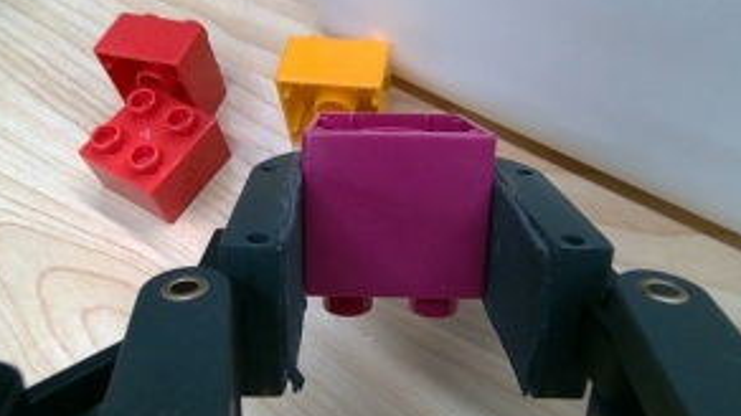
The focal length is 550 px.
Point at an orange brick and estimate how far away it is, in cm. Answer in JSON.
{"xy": [336, 79], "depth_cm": 15.9}
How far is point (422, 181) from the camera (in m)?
0.095
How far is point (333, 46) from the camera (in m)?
0.166
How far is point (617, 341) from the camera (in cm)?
6.8
